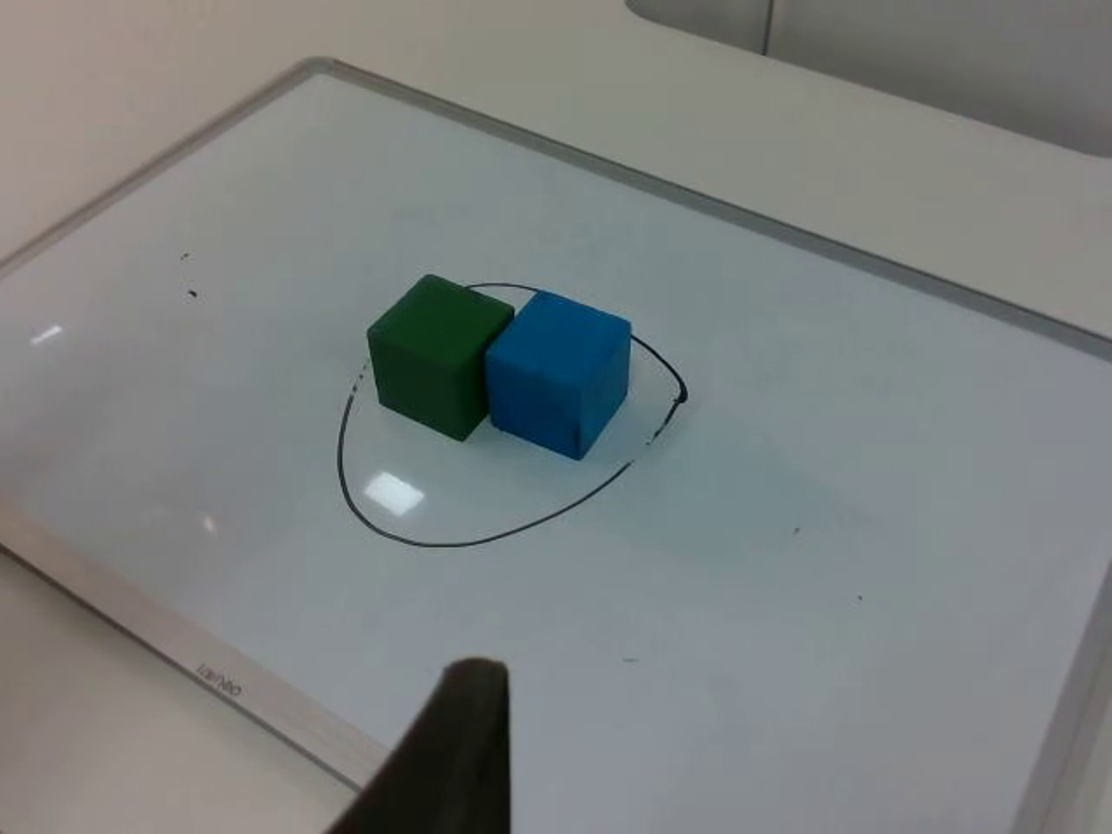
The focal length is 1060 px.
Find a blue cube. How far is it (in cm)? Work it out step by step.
Location: (558, 365)
Opposite edges: (529, 440), (583, 305)
Size in the image = sqrt((583 - 529)^2 + (440 - 305)^2) = 145 px
True size ≈ 6.8 cm
Distance = focal length * true size / size in the image = 1060 * 6.8 / 145 = 49.7 cm
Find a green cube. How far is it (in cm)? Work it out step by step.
Location: (430, 339)
Opposite edges: (410, 418), (459, 288)
Size in the image = sqrt((459 - 410)^2 + (418 - 288)^2) = 139 px
True size ≈ 6.5 cm
Distance = focal length * true size / size in the image = 1060 * 6.5 / 139 = 49.6 cm
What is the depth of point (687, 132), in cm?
69.0
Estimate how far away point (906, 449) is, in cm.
50.4
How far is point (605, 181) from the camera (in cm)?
65.0
